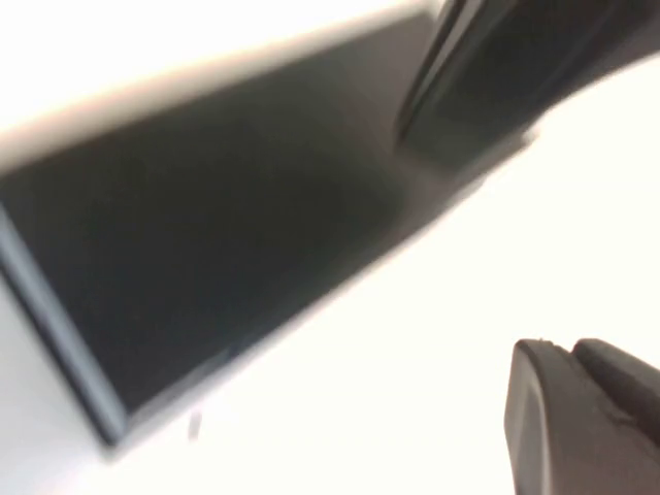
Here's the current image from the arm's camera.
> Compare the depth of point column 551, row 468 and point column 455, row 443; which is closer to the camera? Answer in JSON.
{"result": "point column 551, row 468"}
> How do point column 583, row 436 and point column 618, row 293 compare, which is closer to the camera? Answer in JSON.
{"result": "point column 583, row 436"}
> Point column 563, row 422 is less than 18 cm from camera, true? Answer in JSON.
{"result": true}
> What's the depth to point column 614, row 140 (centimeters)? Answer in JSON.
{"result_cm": 34.4}
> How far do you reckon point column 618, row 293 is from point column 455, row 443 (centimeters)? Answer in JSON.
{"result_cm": 12.3}
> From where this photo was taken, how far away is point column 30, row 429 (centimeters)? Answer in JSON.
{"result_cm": 19.9}
